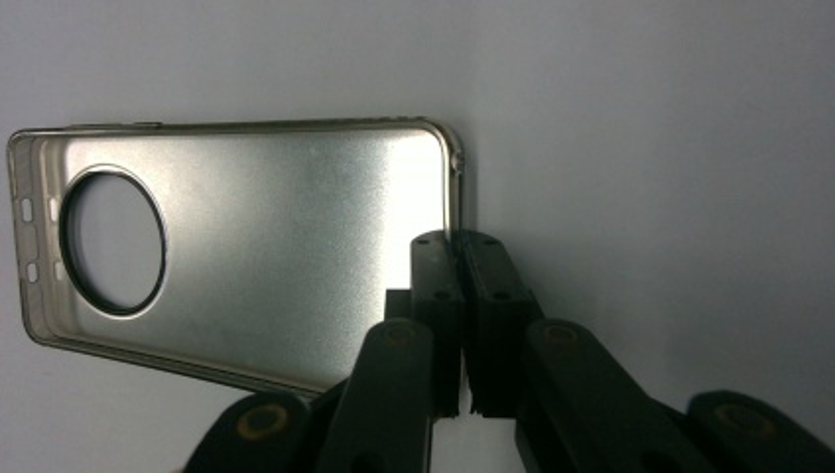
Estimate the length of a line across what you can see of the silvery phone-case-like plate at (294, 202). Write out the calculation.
Actual size ≈ 8.0 cm
Edge pixels: (234, 124), (240, 384)
Size in the image = √((240 − 234)² + (384 − 124)²) = 260 px
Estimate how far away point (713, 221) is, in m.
0.090
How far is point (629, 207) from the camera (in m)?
0.096
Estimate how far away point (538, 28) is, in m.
0.100
